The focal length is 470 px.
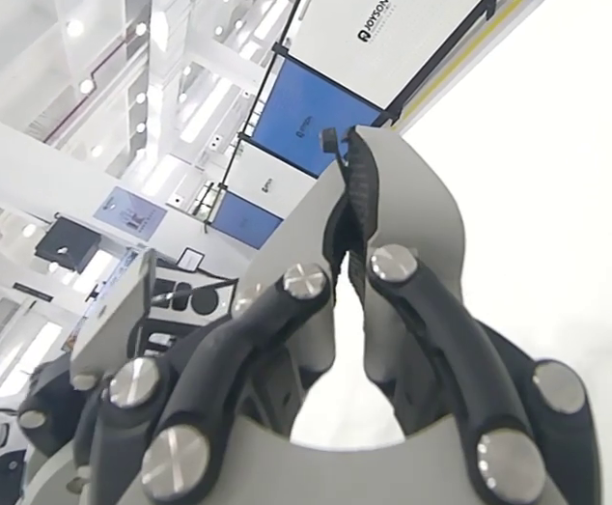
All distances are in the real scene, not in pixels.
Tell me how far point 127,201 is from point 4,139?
156.1cm

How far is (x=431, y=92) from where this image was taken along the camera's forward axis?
2.598 m

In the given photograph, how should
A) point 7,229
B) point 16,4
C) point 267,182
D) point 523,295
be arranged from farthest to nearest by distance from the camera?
point 7,229
point 16,4
point 267,182
point 523,295

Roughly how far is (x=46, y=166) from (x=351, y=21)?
15.110ft

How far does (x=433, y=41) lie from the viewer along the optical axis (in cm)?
248.3

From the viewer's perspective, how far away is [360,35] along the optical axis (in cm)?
266.5

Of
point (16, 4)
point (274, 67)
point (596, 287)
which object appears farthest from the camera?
point (16, 4)

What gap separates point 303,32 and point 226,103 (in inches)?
175.08

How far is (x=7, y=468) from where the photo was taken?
1.556 metres

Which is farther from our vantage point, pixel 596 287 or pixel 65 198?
pixel 65 198

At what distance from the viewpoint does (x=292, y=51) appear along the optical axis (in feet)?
10.005

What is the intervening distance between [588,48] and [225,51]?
754.1 cm

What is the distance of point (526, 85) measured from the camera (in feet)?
1.104

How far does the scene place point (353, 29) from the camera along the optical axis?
265.0cm

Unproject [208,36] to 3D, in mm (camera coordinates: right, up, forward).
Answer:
(-1564, 3603, 6840)

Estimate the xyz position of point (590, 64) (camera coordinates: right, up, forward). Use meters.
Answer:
(0.202, 0.131, 0.263)

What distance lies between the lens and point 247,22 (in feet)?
22.712

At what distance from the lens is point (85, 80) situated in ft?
22.618

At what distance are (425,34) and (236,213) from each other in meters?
3.610

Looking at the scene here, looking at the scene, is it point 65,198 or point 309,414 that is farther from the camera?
point 65,198

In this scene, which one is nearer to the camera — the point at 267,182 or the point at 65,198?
the point at 267,182

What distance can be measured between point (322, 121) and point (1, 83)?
514.4 centimetres

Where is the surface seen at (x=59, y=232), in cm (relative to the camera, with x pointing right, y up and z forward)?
(-297.7, 32.4, 578.3)
